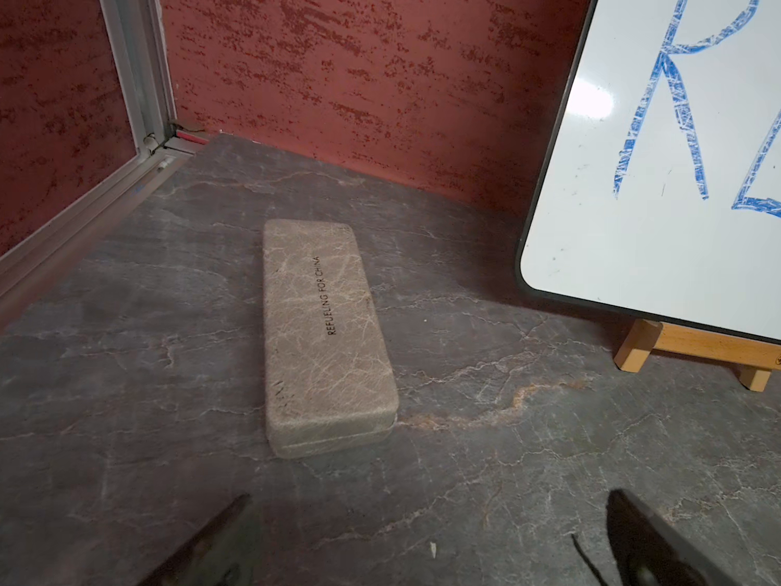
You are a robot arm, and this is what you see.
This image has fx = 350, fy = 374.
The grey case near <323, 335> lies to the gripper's left.
